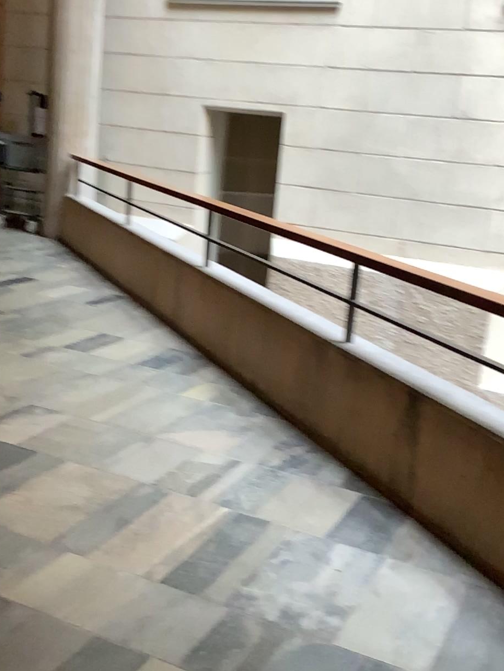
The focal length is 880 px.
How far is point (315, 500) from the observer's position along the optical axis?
3550mm

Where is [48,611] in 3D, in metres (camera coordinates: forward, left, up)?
(2.62, 0.60, -0.81)

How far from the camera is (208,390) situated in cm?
479

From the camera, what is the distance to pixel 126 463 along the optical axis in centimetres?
373

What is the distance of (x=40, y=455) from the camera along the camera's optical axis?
146 inches

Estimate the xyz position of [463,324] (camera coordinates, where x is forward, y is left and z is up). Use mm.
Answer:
(3336, -798, 42)

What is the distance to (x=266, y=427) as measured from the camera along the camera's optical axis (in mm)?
4302

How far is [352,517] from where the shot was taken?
135 inches

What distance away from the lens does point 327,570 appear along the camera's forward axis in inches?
119

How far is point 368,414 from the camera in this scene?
380 cm

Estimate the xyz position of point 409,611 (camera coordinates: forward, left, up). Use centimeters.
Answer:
(282, -49, -87)

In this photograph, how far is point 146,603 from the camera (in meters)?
2.72
